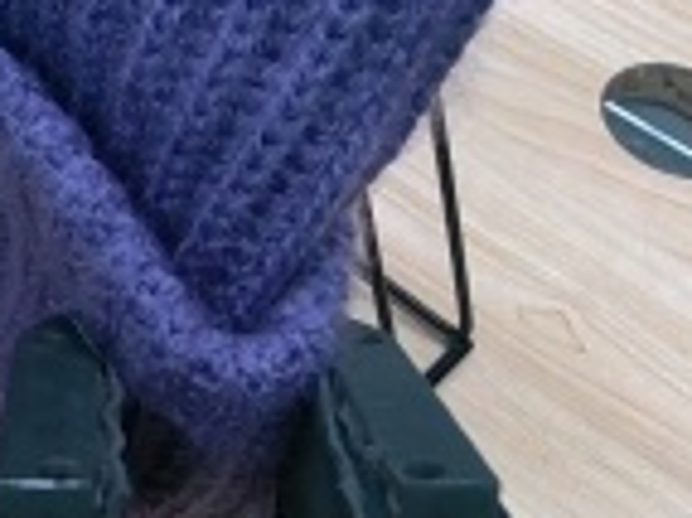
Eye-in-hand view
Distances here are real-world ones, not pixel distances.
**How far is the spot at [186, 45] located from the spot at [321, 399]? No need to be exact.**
3cm

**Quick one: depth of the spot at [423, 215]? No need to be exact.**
33cm

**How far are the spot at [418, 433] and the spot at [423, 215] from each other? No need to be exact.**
26cm

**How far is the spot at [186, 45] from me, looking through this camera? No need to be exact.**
8cm

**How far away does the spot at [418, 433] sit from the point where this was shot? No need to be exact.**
8cm

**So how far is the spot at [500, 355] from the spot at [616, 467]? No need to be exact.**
4cm

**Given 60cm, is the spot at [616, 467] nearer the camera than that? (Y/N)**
Y

